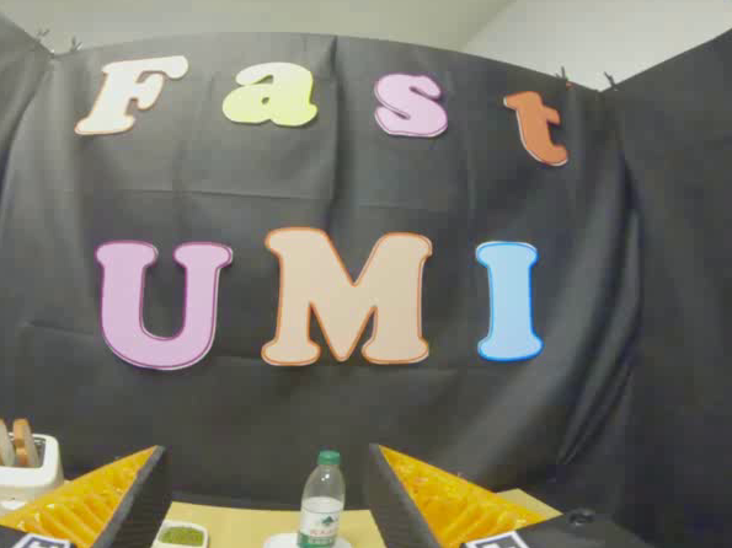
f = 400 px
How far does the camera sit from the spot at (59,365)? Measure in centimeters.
69.6 centimeters

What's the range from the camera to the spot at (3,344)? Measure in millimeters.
673 millimeters

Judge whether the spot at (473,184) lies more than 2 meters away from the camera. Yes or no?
No

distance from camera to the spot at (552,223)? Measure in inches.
39.4 inches

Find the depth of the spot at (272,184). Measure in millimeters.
914 millimeters

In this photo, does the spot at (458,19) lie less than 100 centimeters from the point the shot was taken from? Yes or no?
No

